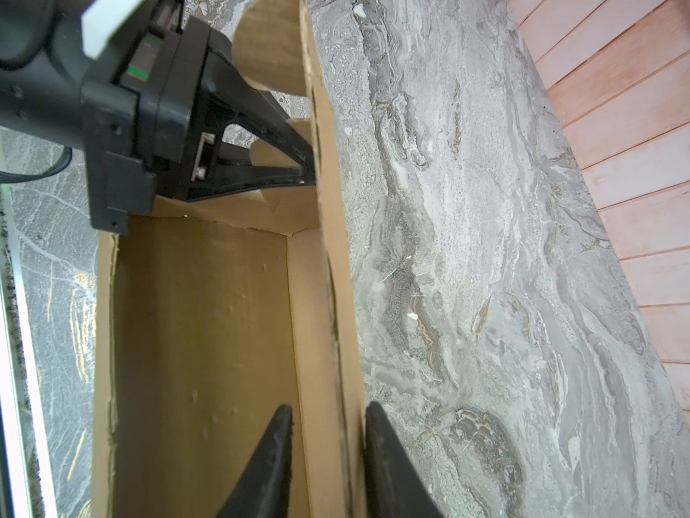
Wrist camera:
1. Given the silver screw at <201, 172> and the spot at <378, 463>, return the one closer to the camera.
the spot at <378, 463>
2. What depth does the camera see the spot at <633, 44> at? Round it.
0.41 m
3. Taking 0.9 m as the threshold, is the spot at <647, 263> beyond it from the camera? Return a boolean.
false
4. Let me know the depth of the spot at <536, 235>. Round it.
0.42 m
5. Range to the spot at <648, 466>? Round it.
0.40 m
